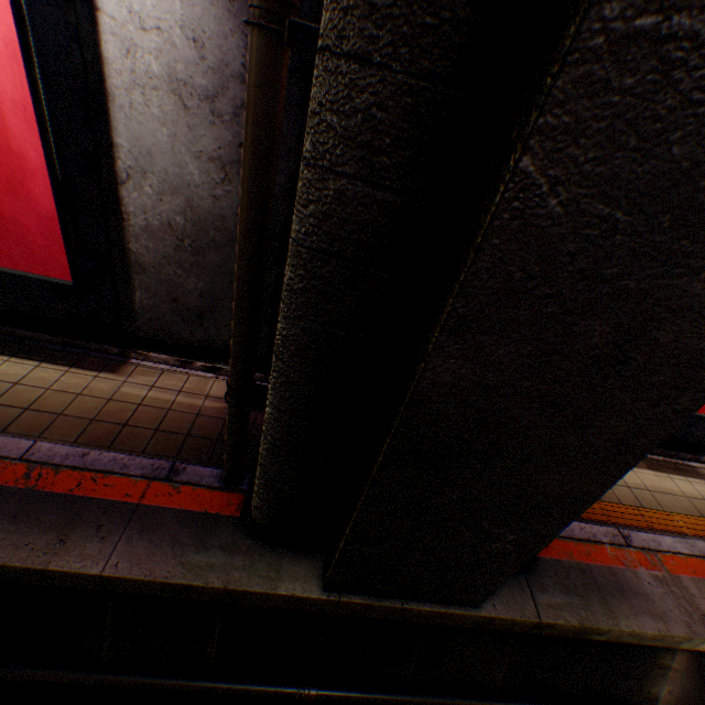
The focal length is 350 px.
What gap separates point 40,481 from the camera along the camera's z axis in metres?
3.35

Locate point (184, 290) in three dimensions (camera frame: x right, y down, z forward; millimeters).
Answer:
(-2120, -786, 4449)

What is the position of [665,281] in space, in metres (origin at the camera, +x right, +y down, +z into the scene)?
(1.30, -0.29, 1.46)

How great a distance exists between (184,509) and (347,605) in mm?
1802

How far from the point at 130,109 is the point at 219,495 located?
12.8 ft

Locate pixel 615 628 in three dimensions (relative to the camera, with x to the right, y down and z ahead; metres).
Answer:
(2.66, 2.79, 3.56)

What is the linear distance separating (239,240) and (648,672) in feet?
20.4

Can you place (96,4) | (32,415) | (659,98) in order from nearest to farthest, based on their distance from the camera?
(659,98), (96,4), (32,415)

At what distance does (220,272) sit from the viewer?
432cm

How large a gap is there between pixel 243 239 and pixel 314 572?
2.98 meters

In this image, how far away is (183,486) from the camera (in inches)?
144

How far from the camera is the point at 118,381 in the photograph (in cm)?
452

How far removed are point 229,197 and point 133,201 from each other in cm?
105

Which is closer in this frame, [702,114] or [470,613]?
[702,114]

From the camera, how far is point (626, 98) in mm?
1108

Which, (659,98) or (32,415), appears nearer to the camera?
(659,98)

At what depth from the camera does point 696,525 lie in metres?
4.93

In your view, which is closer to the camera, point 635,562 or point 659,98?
point 659,98

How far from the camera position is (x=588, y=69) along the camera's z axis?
1.07m

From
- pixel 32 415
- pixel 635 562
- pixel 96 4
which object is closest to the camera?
pixel 96 4

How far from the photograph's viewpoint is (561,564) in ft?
13.0

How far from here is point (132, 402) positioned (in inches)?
170

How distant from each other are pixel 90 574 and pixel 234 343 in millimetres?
2285
